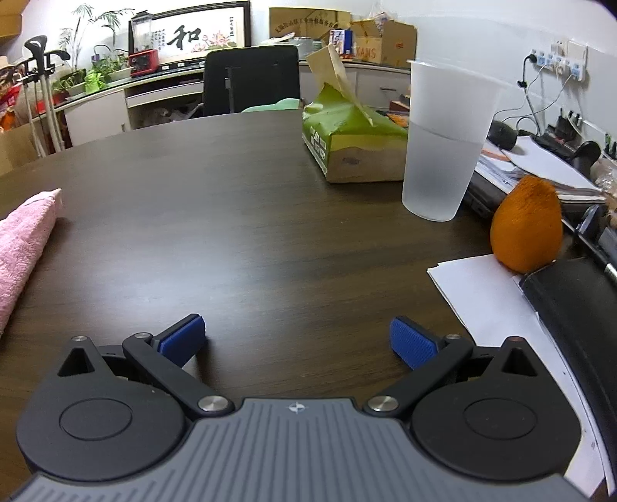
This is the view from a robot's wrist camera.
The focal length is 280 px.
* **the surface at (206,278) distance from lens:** 19 cm
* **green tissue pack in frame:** yes
